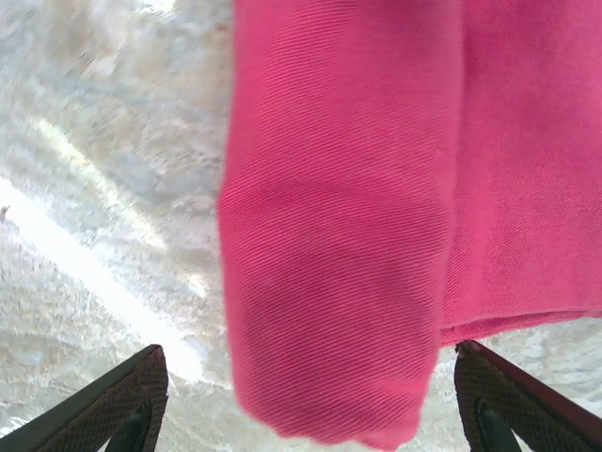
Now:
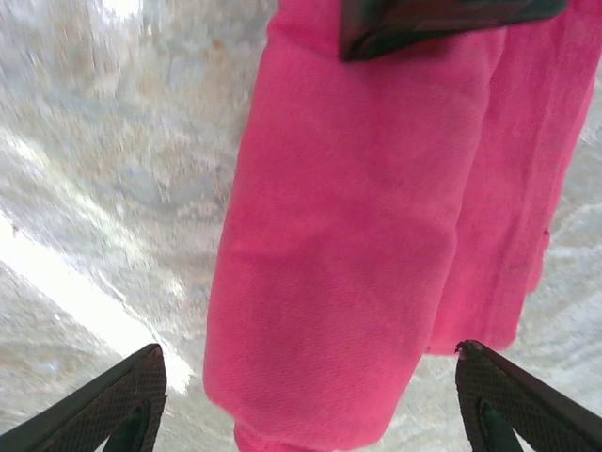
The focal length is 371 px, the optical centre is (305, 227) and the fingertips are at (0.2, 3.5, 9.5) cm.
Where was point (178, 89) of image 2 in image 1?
[178, 74]
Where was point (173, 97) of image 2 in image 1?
[172, 82]
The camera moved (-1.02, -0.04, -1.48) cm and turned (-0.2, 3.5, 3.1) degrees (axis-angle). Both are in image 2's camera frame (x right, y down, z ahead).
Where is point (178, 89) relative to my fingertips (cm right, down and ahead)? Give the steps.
Match in image 1: (178, 74)
Lens distortion: small
Without the rotation = (178, 74) rotated by (0.2, -3.5, -3.1) degrees = (143, 77)
Shift in x = 143 - 178 = -35 px
Pixels from centre = 143 - 305 = -162 px
Depth = (focal length × move right - pixels from centre × move ahead) / shift = (371 × (-1.02) - (-162) × (-1.48)) / (-35) = (-378.42 - 239.76) / (-35) = -618.18 / (-35) = 17.7 cm
Right of the camera = (x - centre x) × depth / focal length = (178 - 305) × 17.7 / 371 = -6.1 cm
Down from the camera = (y - centre y) × depth / focal length = (89 - 227) × 17.7 / 371 = -6.6 cm
Offset = (right, down, depth) - fingertips = (-6.1, -6.6, 17.7) - (0.2, 3.5, 9.5) = (-6.3, -10.1, 8.2) cm
Between the fingers? no
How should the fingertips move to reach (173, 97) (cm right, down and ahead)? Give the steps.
Match in image 1: (172, 82)
Lens distortion: small
Without the rotation = (172, 82) rotated by (0.2, -3.5, -3.1) degrees = (138, 85)
Shift in x = 138 - 173 = -35 px
Pixels from centre = 138 - 305 = -167 px
Depth = (focal length × move right - pixels from centre × move ahead) / shift = (371 × (-1.02) - (-167) × (-1.48)) / (-35) = (-378.42 - 247.16) / (-35) = -625.58 / (-35) = 17.9 cm
Right of the camera = (x - centre x) × depth / focal length = (173 - 305) × 17.9 / 371 = -6.4 cm
Down from the camera = (y - centre y) × depth / focal length = (97 - 227) × 17.9 / 371 = -6.3 cm
Offset = (right, down, depth) - fingertips = (-6.4, -6.3, 17.9) - (0.2, 3.5, 9.5) = (-6.6, -9.8, 8.4) cm
Between the fingers? no
